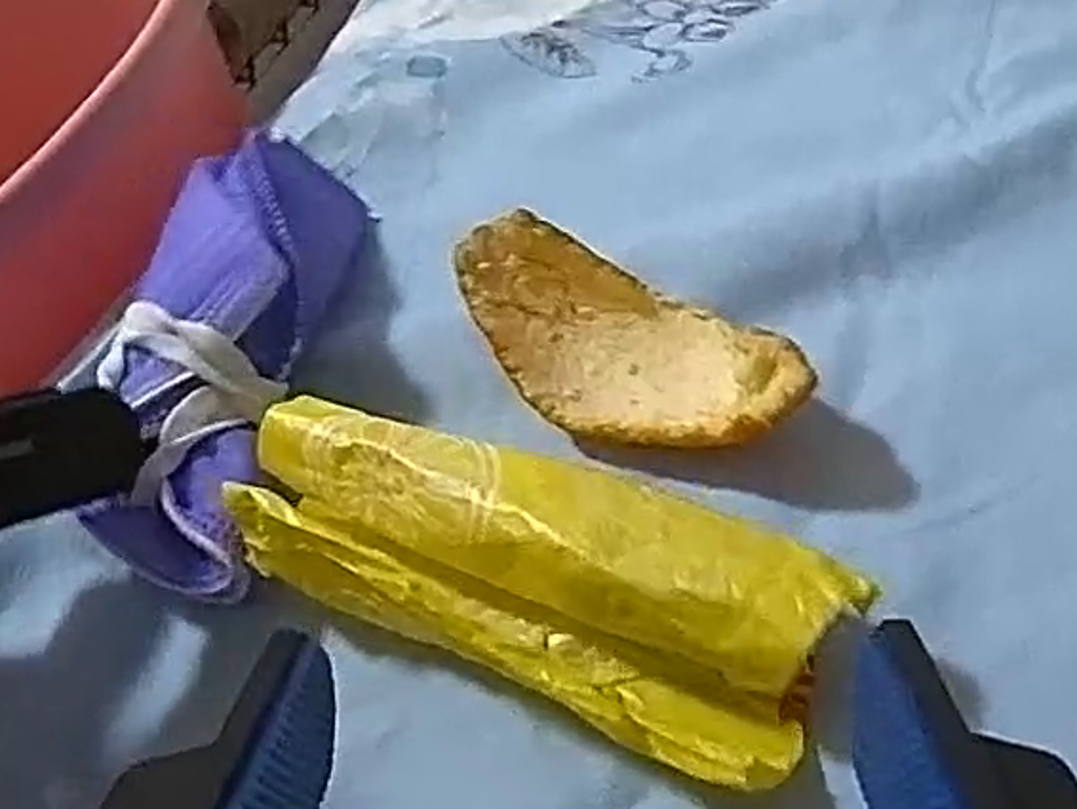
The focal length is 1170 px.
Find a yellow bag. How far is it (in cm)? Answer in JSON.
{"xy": [678, 625], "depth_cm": 14.9}
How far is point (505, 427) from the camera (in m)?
0.207
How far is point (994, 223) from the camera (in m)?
0.210
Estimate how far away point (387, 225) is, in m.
0.250
